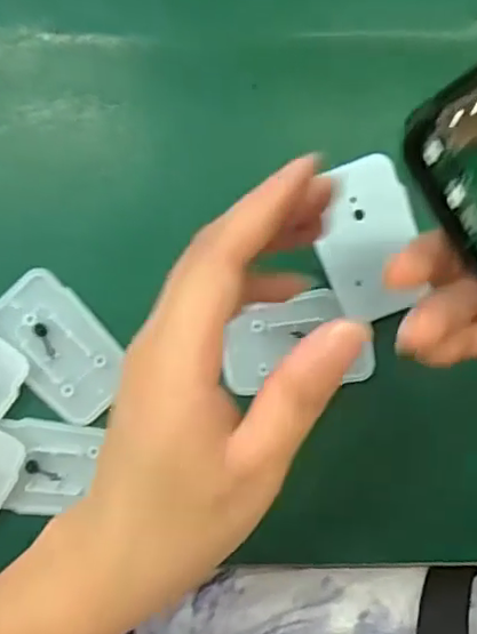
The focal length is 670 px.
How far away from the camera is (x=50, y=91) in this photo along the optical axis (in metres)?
0.311

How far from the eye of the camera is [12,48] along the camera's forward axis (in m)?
0.306

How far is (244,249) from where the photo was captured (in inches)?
7.98

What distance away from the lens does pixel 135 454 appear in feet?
0.641

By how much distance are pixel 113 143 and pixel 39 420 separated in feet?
0.438

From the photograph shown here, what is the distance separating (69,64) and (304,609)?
26.9cm

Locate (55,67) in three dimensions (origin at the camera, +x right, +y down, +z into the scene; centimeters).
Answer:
(-8.0, -10.8, 30.9)

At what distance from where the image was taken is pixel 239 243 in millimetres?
202

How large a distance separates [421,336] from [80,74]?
0.198 metres

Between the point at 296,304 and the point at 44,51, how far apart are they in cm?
15.6

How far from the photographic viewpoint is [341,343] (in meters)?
0.196

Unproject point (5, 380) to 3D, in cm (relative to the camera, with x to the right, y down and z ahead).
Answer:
(-10.7, 3.1, 31.2)

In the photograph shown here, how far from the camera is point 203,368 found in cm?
19.6

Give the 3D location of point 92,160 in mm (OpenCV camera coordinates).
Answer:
(-65, -69, 311)

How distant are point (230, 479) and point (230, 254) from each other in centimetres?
6.6

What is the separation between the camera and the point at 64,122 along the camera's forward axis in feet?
1.022

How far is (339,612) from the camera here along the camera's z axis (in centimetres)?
29.6
